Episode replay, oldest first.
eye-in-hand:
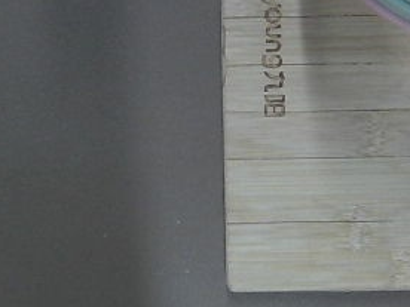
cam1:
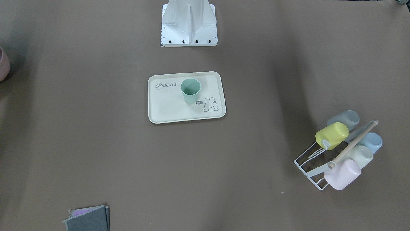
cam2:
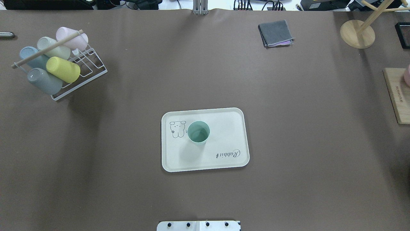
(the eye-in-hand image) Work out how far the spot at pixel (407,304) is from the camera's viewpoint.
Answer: 339 millimeters
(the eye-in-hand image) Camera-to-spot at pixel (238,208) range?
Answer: 327 millimeters
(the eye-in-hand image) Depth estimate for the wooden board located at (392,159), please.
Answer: 322 millimeters
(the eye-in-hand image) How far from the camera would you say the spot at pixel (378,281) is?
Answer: 327 millimeters
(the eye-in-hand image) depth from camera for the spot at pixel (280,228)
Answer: 325 millimeters
